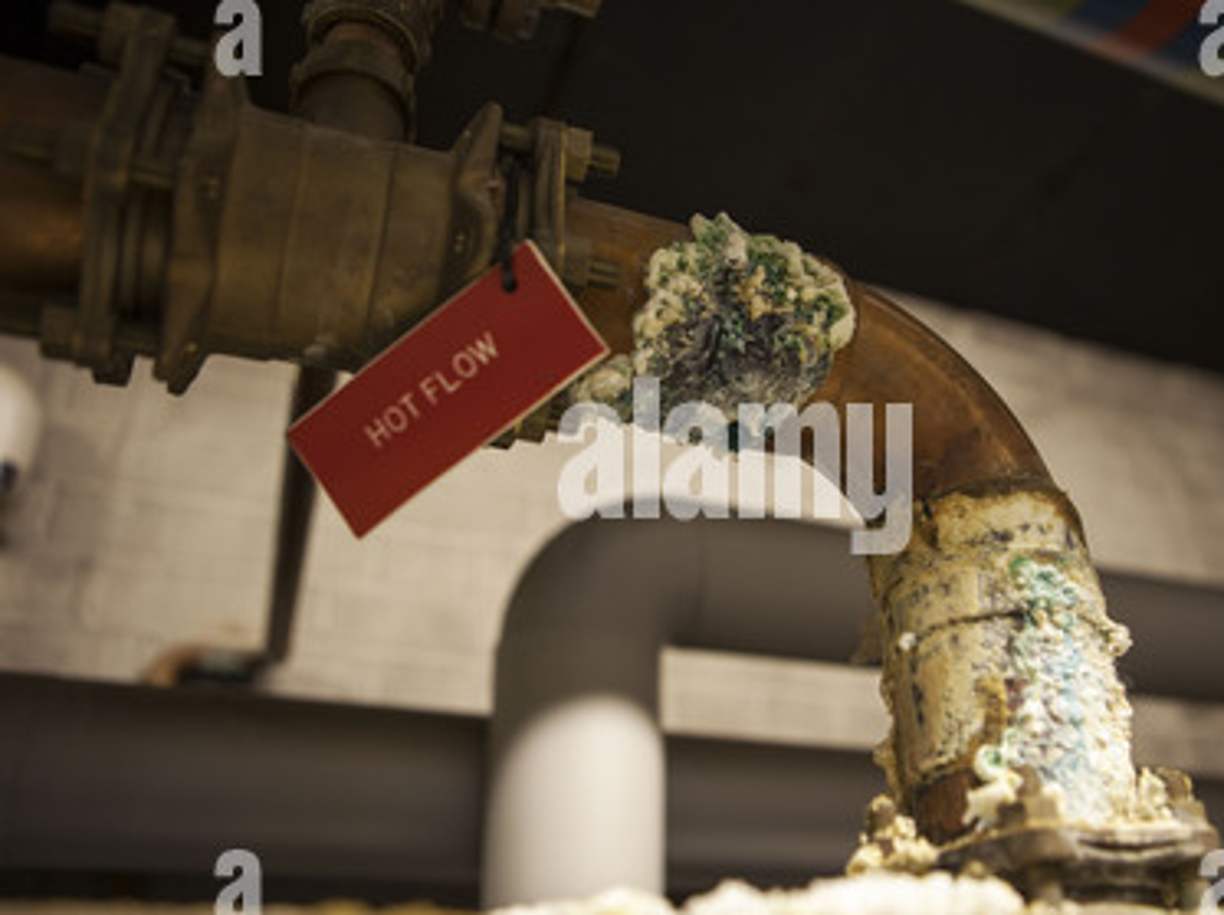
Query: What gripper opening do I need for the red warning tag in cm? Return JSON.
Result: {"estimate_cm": 4.0}
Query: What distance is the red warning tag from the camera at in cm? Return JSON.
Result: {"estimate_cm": 49.3}
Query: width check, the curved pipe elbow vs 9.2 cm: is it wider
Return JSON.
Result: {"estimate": false}
